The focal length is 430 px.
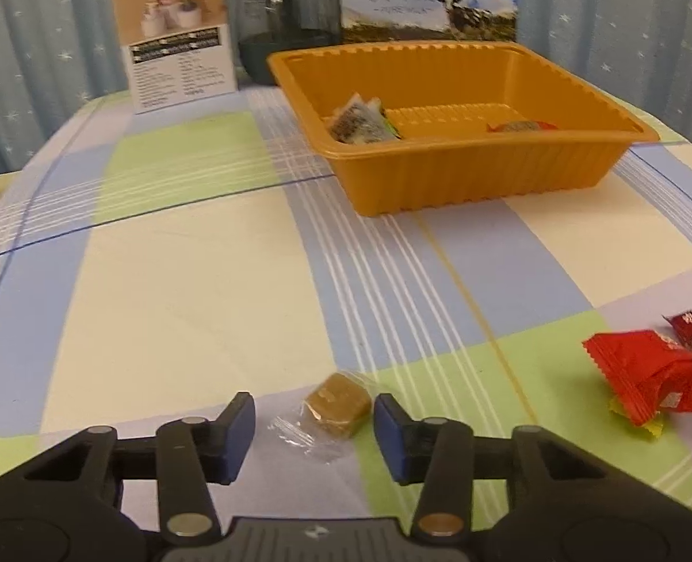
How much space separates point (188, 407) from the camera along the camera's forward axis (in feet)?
0.577

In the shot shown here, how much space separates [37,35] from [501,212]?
107.3 cm

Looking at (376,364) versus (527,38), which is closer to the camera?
(376,364)

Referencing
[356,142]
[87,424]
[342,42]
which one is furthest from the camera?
[342,42]

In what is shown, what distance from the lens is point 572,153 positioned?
0.264m

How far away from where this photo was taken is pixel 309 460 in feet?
0.520

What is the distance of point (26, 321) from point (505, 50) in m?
0.492

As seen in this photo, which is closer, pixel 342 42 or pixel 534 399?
pixel 534 399

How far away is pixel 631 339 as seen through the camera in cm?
15.6

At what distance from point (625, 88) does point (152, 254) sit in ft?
3.257

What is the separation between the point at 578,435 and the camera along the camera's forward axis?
0.160m

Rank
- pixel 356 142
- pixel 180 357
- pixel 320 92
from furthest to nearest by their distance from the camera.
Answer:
pixel 320 92 → pixel 356 142 → pixel 180 357

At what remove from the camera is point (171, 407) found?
17.5cm

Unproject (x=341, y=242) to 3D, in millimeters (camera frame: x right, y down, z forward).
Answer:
(-2, -23, 260)

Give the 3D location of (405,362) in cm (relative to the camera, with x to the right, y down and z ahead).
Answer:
(2.8, 3.7, 19.4)

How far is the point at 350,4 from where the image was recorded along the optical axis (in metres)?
0.467

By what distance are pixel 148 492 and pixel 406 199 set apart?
0.721 feet

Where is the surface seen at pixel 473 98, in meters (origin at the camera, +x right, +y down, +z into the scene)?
(0.137, -0.193, 0.413)

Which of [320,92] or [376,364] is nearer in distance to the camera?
[376,364]

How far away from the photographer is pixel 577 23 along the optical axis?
671 millimetres

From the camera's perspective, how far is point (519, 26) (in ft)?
2.315

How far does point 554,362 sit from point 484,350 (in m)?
0.037

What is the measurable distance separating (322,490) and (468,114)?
1.236 feet
